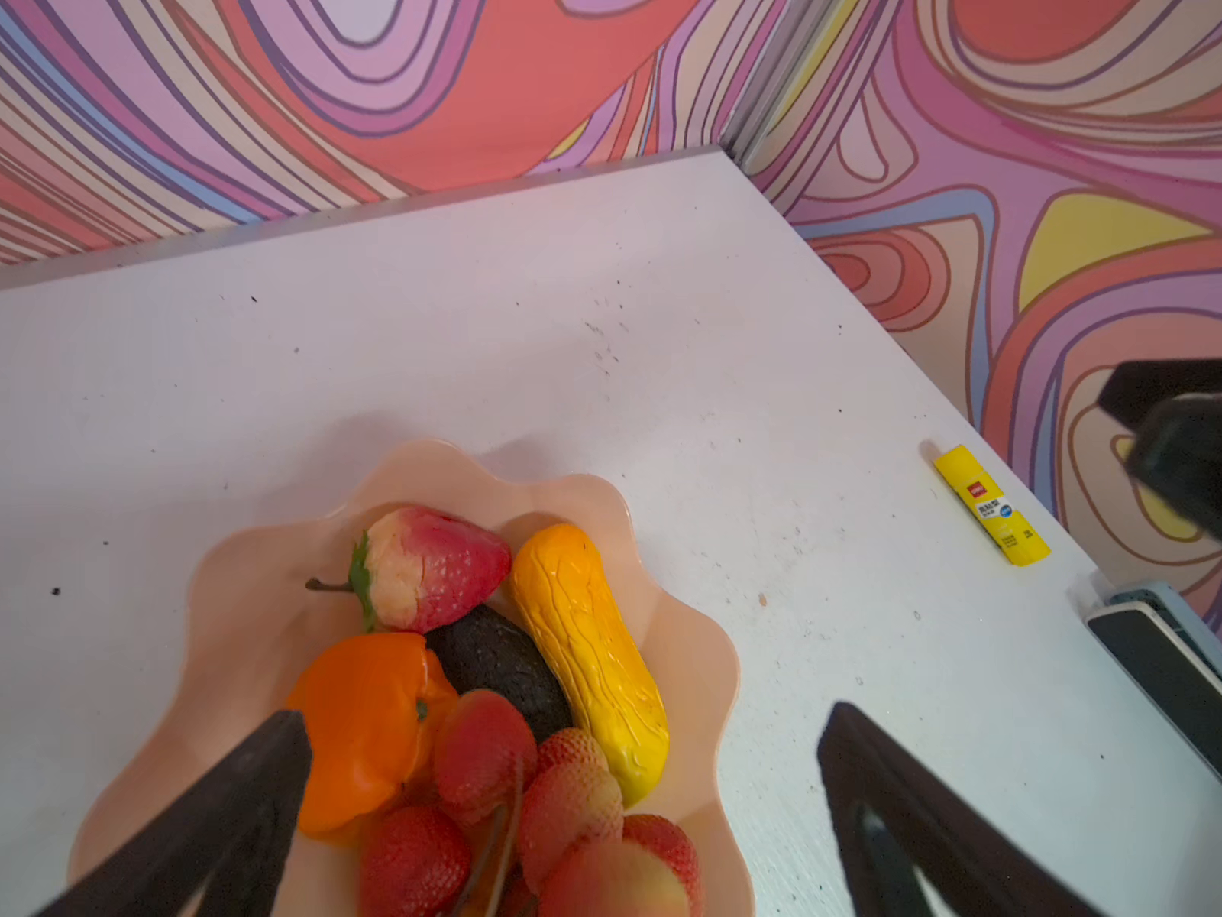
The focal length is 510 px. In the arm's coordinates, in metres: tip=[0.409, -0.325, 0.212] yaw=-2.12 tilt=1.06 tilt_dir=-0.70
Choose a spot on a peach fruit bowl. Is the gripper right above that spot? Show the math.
Peach fruit bowl: at (244, 611)
Going straight down, the gripper lands at: (470, 774)
Gap right in the picture ~ -0.096 m
Gap up in the picture ~ 0.056 m
Picture right, in the arm's axes = (cos(yaw), sin(yaw)) = (cos(-2.12), sin(-2.12)) = (-0.522, -0.853)
Picture up, in the arm's axes = (-sin(yaw), cos(yaw)) = (0.853, -0.522)
Move = gap right * picture right + gap up * picture up = -0.096 * (-0.522, -0.853) + 0.056 * (0.853, -0.522) = (0.098, 0.053) m
Goal = tip + move = (0.409, -0.325) + (0.098, 0.053) = (0.507, -0.272) m
Length of the move = sqrt(0.098**2 + 0.053**2) = 0.111 m
Lined up (within 0.02 m)? 0.111 >= 0.02, so no
